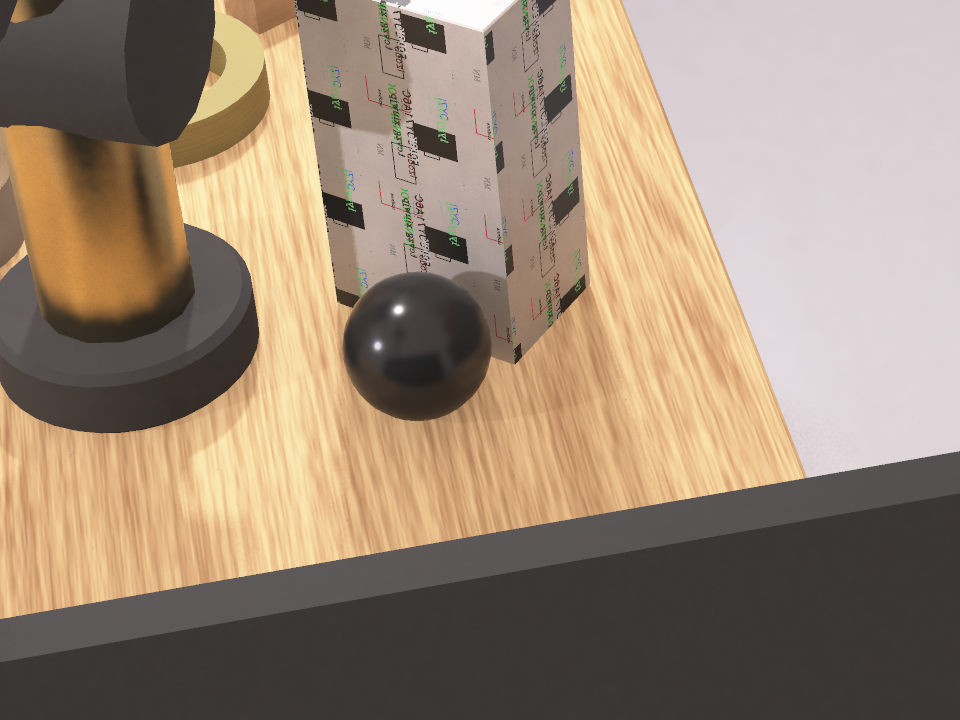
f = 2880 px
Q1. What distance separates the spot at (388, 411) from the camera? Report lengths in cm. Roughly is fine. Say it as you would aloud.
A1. One hundred twenty-eight centimetres.

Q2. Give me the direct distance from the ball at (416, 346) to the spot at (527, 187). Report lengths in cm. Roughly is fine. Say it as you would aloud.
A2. Nine centimetres.

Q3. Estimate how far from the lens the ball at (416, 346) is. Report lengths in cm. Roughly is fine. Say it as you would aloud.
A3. One hundred twenty-five centimetres.

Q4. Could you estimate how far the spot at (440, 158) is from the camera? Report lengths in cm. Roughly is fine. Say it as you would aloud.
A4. One hundred twenty-seven centimetres.

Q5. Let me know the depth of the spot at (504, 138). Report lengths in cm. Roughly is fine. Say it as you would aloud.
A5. One hundred twenty-five centimetres.

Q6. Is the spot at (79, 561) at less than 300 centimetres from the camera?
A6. Yep.

